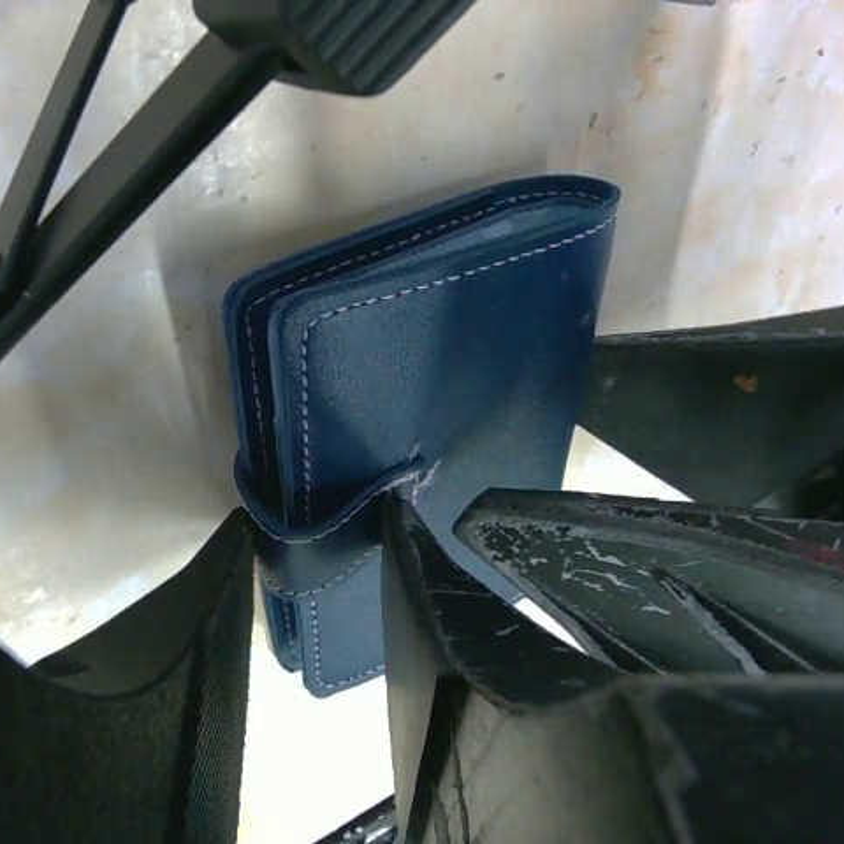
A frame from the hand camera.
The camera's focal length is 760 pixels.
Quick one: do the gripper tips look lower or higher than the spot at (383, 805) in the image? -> higher
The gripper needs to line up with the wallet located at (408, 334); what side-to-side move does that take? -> right: 0.6 inches
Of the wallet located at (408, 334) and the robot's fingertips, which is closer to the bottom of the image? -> the robot's fingertips
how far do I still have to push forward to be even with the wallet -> about 0.4 inches
